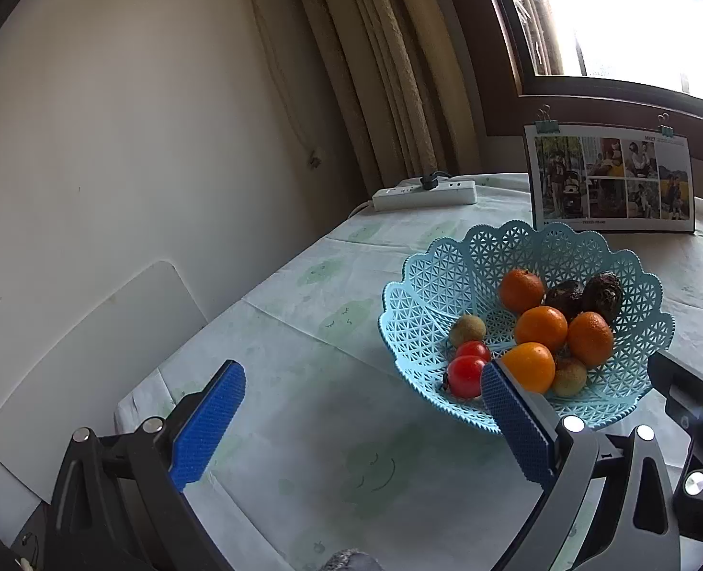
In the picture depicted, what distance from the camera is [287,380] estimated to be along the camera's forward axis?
0.244 m

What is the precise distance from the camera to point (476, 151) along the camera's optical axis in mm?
693

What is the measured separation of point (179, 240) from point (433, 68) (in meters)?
0.735

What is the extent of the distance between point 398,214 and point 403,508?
0.438 m

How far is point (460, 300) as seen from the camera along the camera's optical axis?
9.76 inches

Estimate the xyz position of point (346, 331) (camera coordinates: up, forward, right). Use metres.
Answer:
(-0.044, 0.276, -0.005)

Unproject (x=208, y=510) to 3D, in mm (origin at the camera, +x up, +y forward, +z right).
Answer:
(-162, 147, -104)

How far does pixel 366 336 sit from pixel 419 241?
171 mm

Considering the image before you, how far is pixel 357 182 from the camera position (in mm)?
887

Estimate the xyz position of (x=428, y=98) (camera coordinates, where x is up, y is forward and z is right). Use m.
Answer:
(0.487, 0.637, 0.197)

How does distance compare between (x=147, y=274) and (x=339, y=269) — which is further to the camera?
(x=147, y=274)

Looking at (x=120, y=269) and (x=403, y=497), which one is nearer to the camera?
(x=403, y=497)

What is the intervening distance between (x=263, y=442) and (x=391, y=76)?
2.586 ft

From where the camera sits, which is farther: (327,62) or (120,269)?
(327,62)

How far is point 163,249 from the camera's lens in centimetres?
54.1

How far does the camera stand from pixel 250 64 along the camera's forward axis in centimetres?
56.5

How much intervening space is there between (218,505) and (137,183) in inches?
23.57

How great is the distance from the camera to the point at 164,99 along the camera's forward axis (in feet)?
1.488

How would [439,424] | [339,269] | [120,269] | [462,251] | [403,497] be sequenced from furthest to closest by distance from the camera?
1. [120,269]
2. [339,269]
3. [462,251]
4. [439,424]
5. [403,497]

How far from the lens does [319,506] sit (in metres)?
0.144

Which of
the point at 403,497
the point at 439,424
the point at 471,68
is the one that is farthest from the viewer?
the point at 471,68

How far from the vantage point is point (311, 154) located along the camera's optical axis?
76.1 cm

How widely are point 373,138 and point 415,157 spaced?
139 mm
